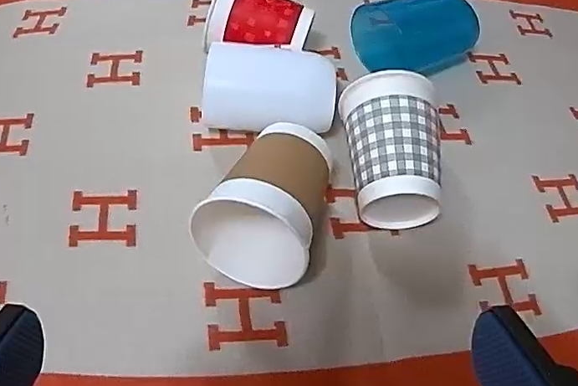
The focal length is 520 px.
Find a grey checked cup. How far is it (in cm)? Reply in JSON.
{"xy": [393, 146], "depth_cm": 30.9}
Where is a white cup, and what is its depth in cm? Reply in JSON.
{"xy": [268, 99], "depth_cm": 35.2}
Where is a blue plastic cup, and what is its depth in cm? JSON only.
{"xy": [414, 30], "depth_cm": 39.1}
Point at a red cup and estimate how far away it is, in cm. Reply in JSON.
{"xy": [263, 13], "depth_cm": 39.1}
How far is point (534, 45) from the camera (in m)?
0.48
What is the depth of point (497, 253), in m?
0.33
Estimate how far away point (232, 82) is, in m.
0.35
